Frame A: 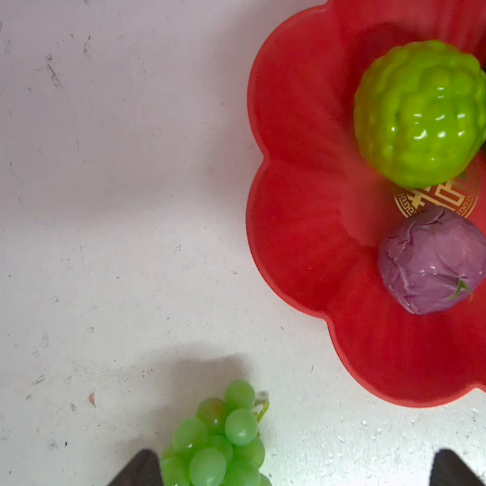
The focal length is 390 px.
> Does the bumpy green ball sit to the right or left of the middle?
right
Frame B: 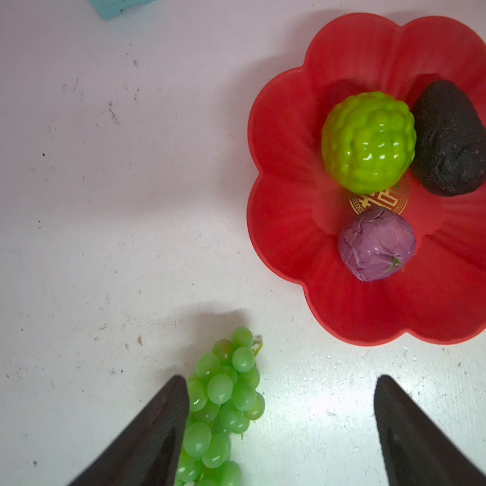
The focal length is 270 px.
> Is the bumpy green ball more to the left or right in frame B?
right
